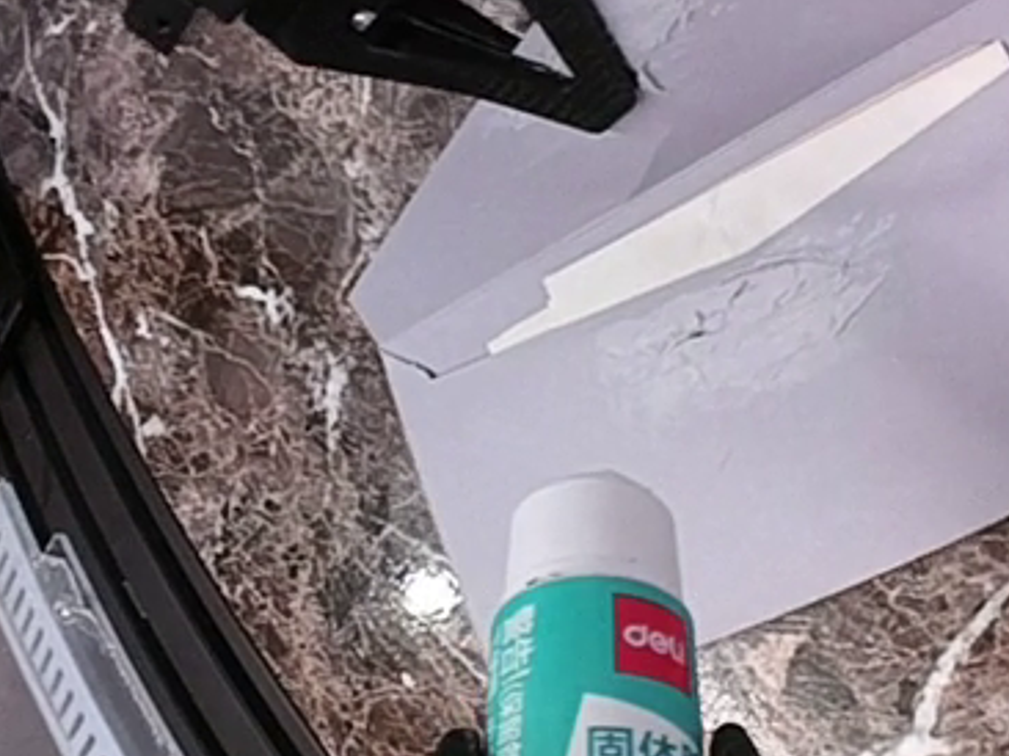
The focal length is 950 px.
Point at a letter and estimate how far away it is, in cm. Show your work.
Location: (784, 200)
Opposite edges: (732, 173), (768, 239)
Size in the image = sqrt((768 - 732)^2 + (239 - 173)^2) = 75 px
Actual size ≈ 1.9 cm
Distance = focal length * actual size / size in the image = 950 * 1.9 / 75 = 24.1 cm
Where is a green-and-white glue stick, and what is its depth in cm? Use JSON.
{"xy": [594, 702], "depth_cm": 8.3}
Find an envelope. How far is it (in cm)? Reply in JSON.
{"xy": [971, 313], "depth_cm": 20.4}
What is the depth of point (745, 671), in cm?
21.0
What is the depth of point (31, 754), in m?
0.322
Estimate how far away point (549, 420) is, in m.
0.246
